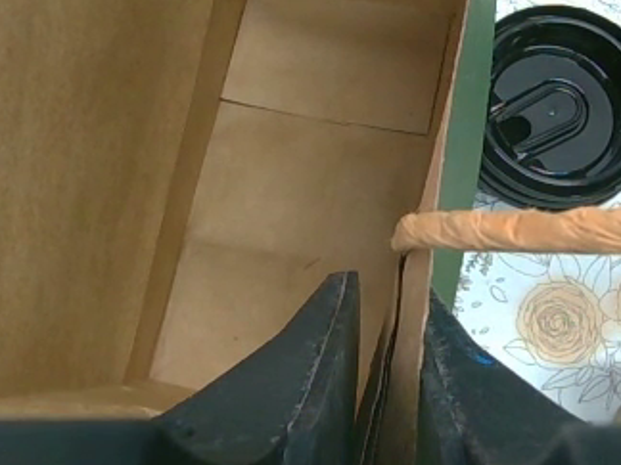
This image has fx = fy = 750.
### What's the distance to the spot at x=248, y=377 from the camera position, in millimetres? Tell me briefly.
Its depth is about 94 mm.

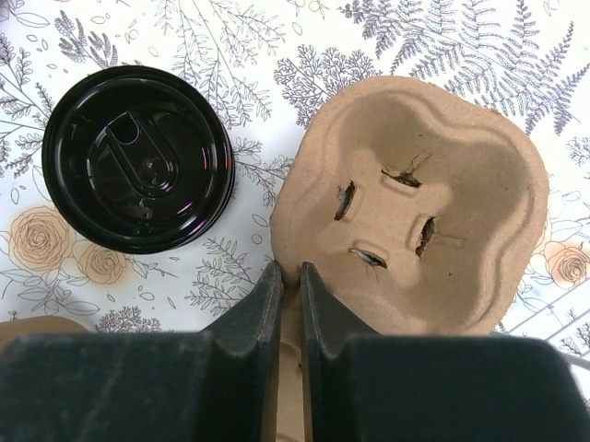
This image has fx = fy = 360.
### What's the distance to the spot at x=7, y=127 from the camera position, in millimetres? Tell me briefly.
Its depth is about 219 mm.

